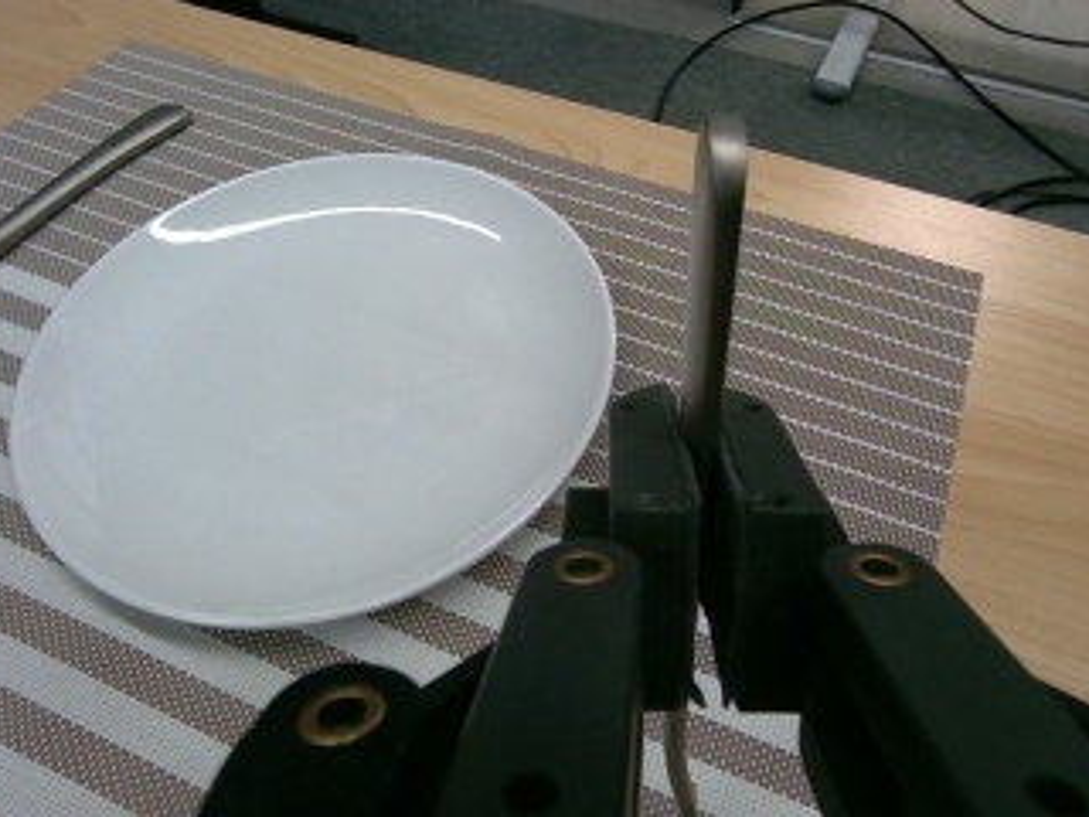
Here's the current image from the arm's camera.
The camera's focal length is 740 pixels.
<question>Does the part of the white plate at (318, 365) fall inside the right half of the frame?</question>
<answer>no</answer>
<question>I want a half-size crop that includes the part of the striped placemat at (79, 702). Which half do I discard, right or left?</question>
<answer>right</answer>
